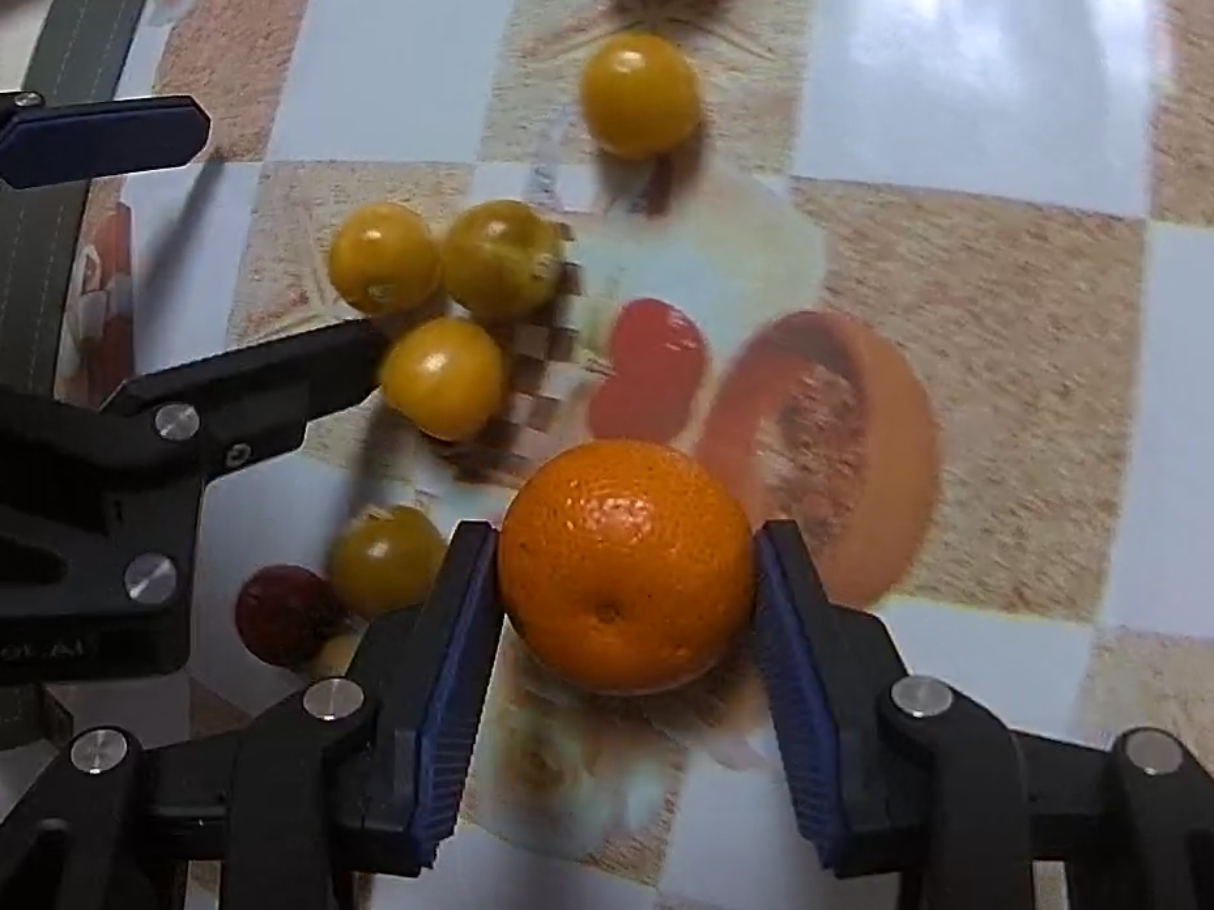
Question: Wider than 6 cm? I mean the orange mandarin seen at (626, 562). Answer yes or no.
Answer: No

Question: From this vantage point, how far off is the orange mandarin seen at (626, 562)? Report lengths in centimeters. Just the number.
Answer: 10.3

